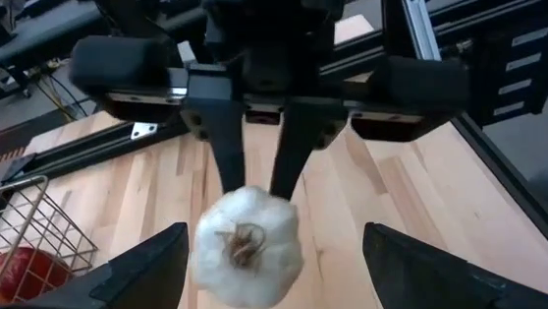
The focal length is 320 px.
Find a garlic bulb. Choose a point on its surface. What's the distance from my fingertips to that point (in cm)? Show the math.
Where the fingertips would meet: pixel (277, 235), depth ~ 11.0 cm
Garlic bulb: pixel (246, 255), depth ~ 11.1 cm
Forward = object depth - fingertip depth = 11.1 - 11.0 = 0.1 cm
Right of the fingertips ~ -1.1 cm
Down from the fingertips ~ 0.7 cm
Total distance = sqrt(forward**2 + right**2 + down**2) = sqrt(0.1**2 + (-1.1)**2 + 0.7**2) = 1.3 cm
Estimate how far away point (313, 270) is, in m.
0.312
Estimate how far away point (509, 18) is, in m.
0.430
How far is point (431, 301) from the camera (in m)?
0.072
